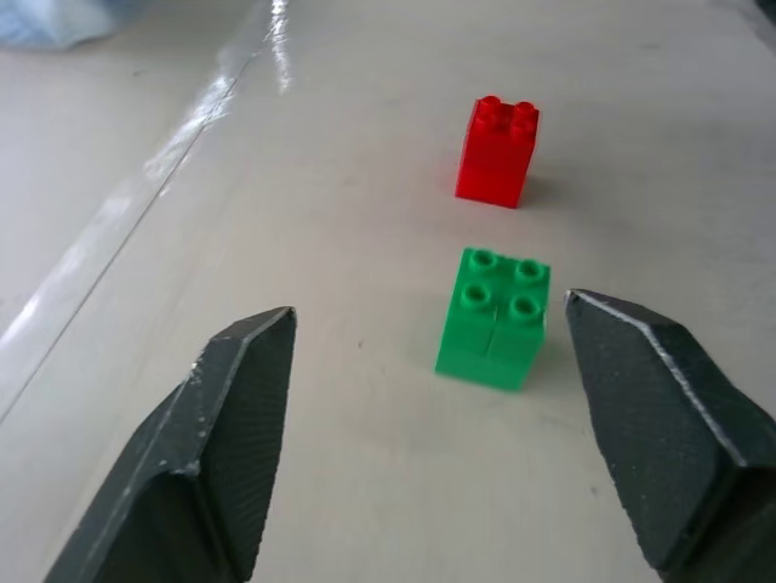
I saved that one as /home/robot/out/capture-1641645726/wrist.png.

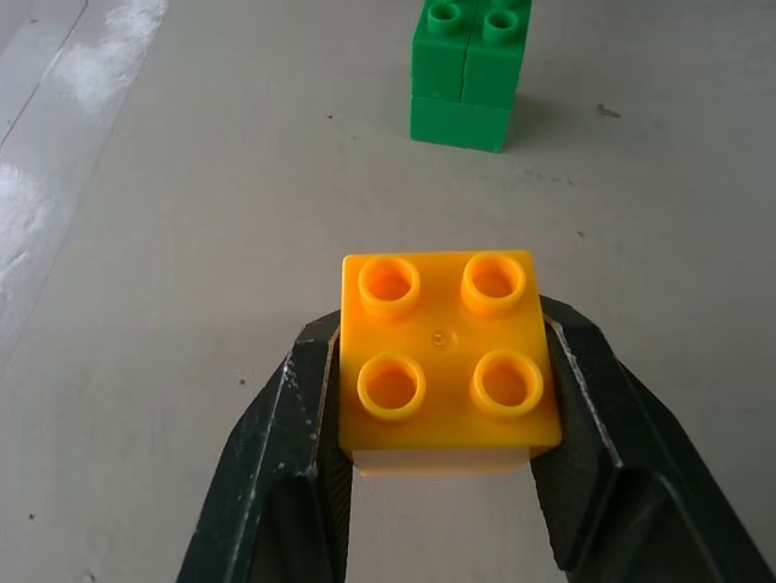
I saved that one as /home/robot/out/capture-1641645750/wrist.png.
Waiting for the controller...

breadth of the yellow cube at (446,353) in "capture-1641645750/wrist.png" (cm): 3.3
